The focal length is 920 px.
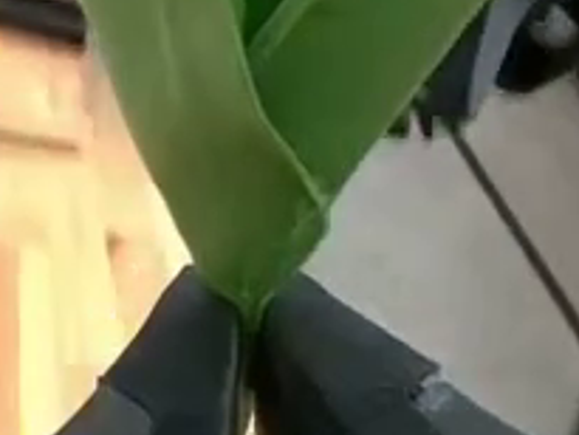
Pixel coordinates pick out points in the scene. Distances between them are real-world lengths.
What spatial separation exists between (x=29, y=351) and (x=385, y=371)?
0.510 meters

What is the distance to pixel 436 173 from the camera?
300.9 centimetres

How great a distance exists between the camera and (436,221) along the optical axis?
109.00 inches

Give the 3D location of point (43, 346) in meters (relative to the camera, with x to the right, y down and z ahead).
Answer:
(-0.154, 0.080, 0.562)

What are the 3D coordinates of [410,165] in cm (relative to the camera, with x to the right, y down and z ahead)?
(36.6, -16.8, 295.5)

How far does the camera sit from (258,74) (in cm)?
9.2

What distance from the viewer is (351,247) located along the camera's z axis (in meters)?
2.446

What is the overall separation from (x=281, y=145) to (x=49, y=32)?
0.780 meters

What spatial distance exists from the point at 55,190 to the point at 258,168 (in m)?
0.610

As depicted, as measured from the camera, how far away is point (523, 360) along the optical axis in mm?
2444

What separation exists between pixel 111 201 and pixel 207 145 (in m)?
0.620

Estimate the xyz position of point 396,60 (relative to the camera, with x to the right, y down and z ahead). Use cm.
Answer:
(1.0, -1.6, 9.4)

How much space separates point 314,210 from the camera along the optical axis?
9.7cm

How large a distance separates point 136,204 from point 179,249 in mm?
51

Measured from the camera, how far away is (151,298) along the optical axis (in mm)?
645

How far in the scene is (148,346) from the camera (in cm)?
8.1

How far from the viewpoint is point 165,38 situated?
8.9cm
